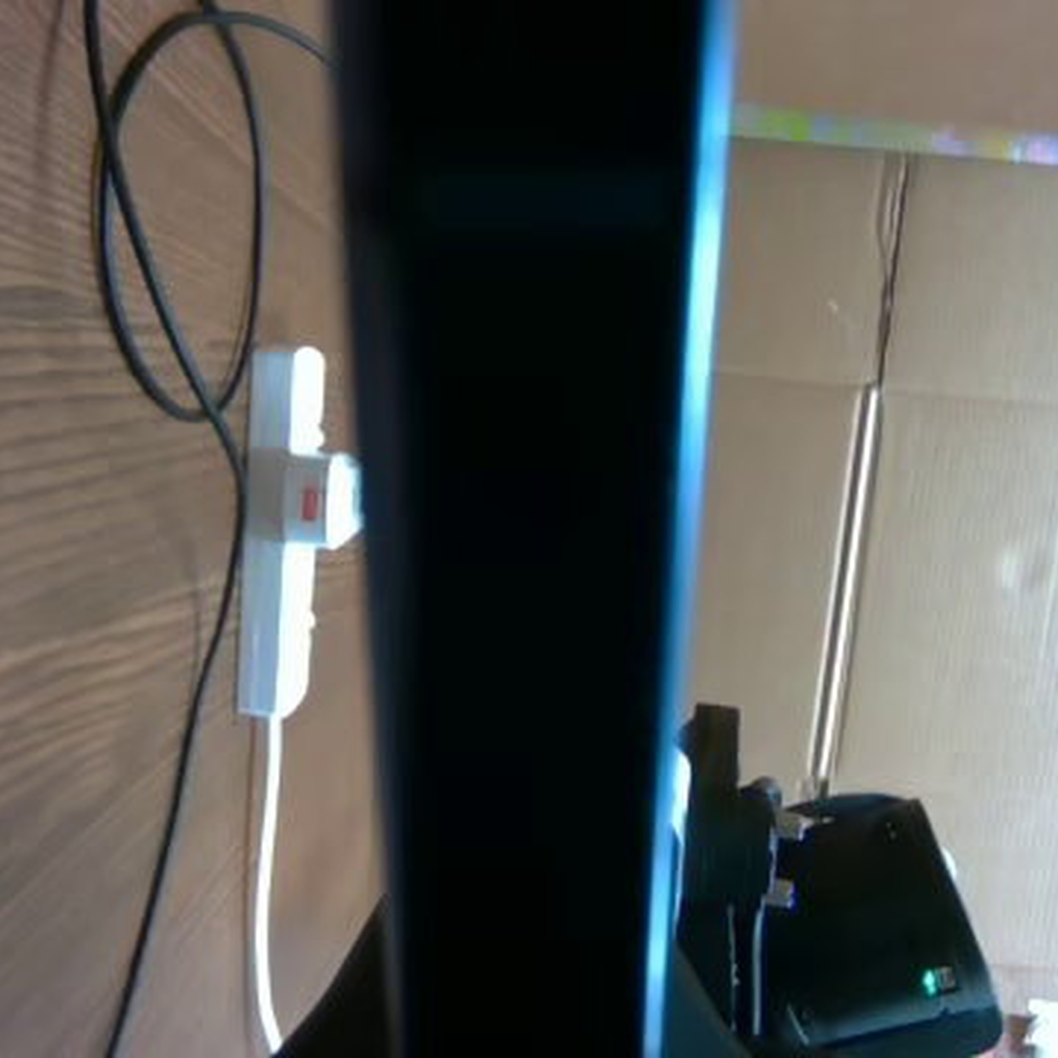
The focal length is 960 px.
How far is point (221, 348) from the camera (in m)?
0.46
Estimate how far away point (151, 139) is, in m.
0.37
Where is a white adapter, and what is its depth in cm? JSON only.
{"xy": [301, 483], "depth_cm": 49.9}
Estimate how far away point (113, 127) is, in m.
0.34
